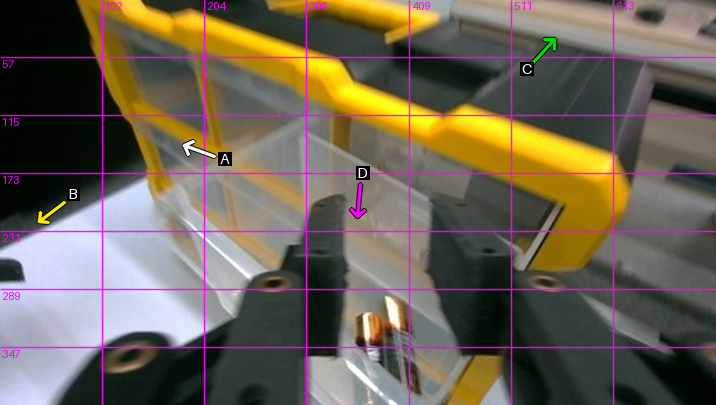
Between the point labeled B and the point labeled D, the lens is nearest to the point labeled D.
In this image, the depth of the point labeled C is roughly 1.097 meters.
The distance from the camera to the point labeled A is 0.322 meters.
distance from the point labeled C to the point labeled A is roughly 1.163 meters
